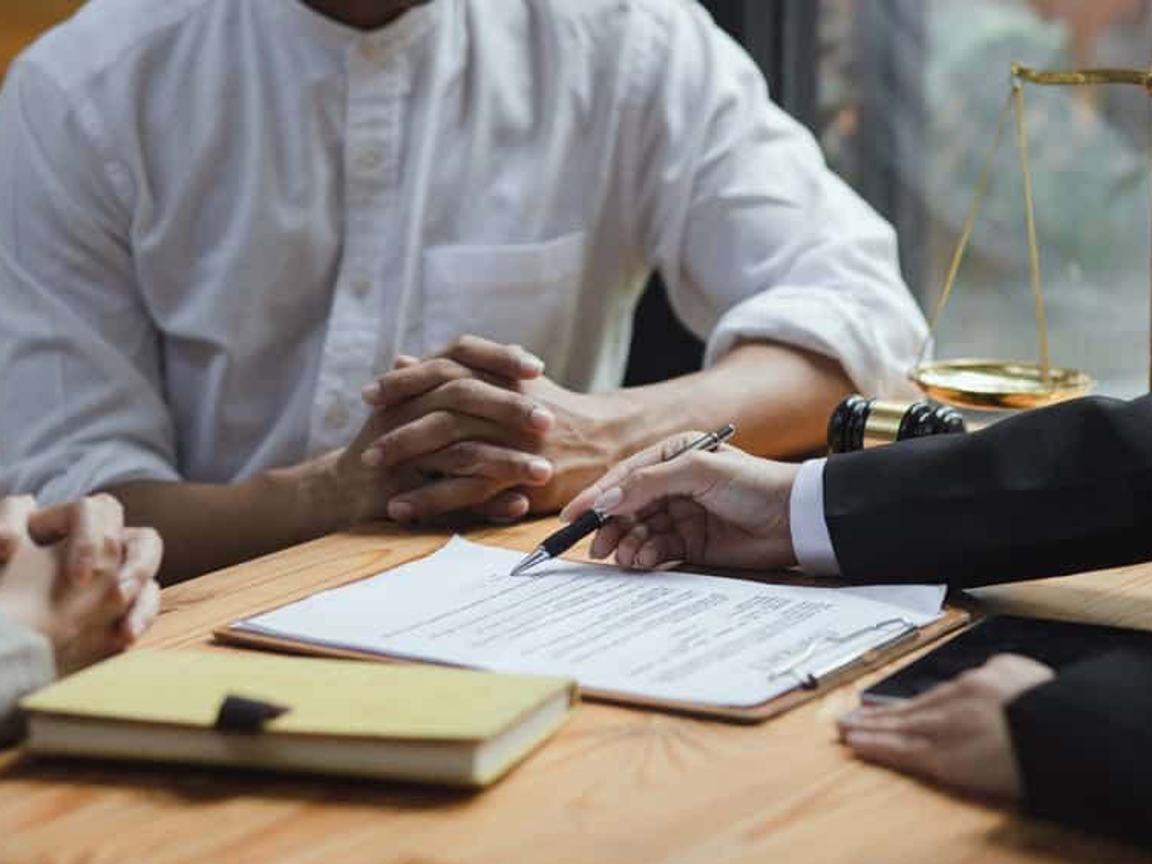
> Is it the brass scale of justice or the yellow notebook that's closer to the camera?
yellow notebook
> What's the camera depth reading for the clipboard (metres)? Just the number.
1.16
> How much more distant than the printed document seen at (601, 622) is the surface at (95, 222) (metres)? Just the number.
0.52
